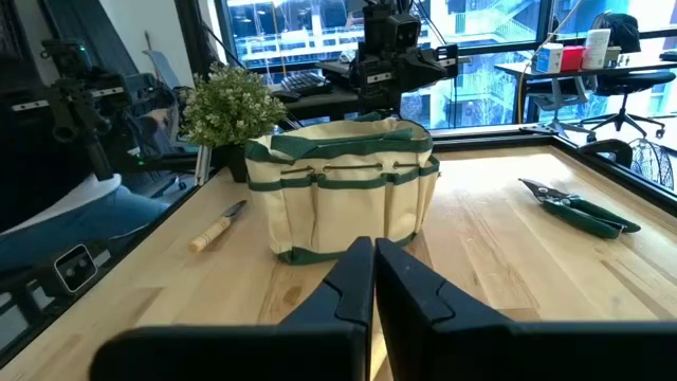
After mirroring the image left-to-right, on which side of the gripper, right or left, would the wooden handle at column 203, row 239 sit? Right.
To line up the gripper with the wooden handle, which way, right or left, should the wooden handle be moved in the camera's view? Right.
